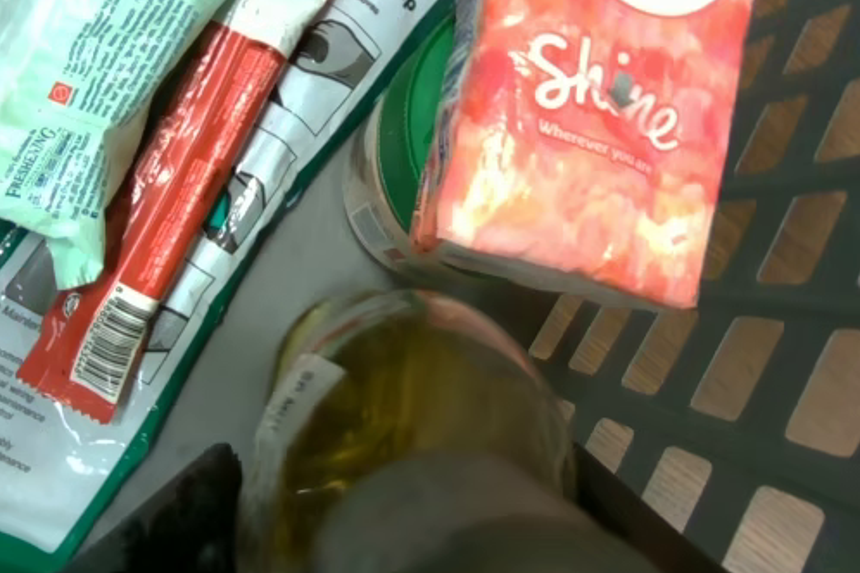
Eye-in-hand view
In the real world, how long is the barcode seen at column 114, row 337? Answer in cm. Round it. ~3 cm
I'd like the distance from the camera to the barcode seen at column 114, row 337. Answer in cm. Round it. ~16 cm
